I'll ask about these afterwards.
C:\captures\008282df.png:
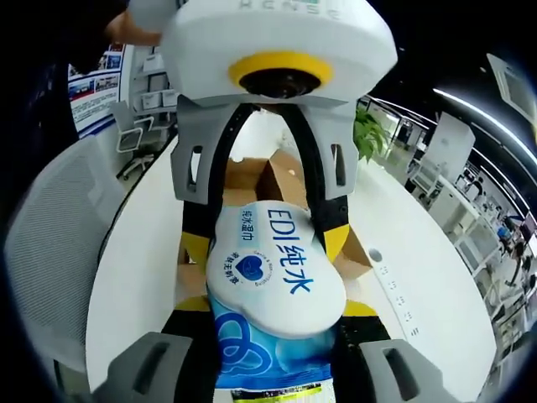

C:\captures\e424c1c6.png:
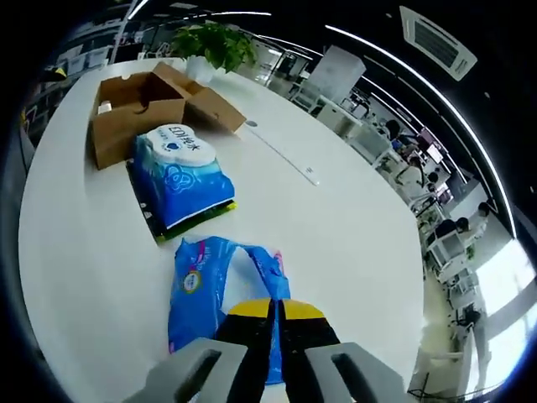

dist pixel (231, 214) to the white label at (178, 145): 114 mm
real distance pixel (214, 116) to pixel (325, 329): 338 mm
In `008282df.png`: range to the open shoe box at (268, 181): 388 mm
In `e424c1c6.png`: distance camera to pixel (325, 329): 70 mm
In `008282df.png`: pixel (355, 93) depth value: 57 mm
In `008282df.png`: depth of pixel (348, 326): 68 mm
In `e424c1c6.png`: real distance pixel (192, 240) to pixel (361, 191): 485 mm
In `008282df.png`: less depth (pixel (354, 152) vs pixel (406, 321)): pixel (354, 152)
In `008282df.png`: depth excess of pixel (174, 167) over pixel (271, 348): 26 mm
